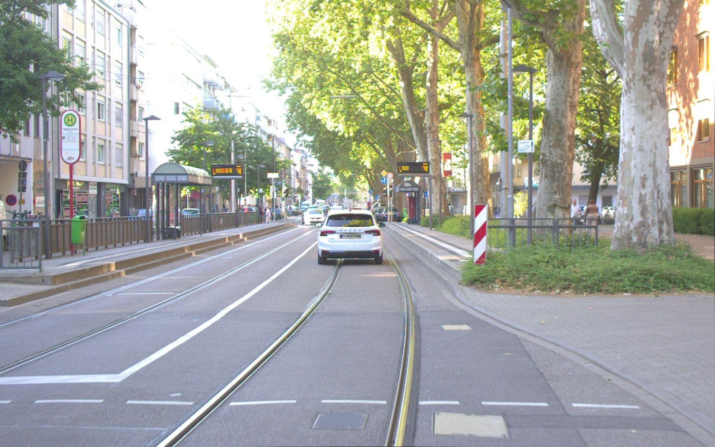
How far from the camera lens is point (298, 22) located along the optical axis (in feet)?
230

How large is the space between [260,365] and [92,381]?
1940mm

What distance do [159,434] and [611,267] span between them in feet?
42.4

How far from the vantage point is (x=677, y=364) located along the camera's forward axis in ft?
40.2

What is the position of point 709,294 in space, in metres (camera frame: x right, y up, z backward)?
(5.46, -1.15, -19.69)

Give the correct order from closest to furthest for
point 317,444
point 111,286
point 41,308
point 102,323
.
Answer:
1. point 317,444
2. point 102,323
3. point 41,308
4. point 111,286

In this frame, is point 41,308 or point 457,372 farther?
point 41,308

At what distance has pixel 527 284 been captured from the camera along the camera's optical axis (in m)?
20.6

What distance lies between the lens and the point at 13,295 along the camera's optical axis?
19593mm

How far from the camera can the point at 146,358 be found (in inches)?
503

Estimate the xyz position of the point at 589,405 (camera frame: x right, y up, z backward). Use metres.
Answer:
(1.82, -1.44, -9.90)

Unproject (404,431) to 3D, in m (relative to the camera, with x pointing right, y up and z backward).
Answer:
(0.35, -1.47, -8.90)

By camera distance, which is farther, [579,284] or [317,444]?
[579,284]

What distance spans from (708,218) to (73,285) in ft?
118

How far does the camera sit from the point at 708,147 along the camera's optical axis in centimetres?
5951

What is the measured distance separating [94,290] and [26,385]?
11727 millimetres

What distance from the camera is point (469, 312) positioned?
17995 mm

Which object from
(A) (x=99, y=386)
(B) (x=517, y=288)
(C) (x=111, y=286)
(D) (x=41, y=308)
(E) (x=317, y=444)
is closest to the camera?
(E) (x=317, y=444)

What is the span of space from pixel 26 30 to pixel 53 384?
36410 mm

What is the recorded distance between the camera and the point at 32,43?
150ft

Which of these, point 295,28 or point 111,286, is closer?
point 111,286

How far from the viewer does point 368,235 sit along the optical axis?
32.5m

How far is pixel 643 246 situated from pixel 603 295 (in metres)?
2.52
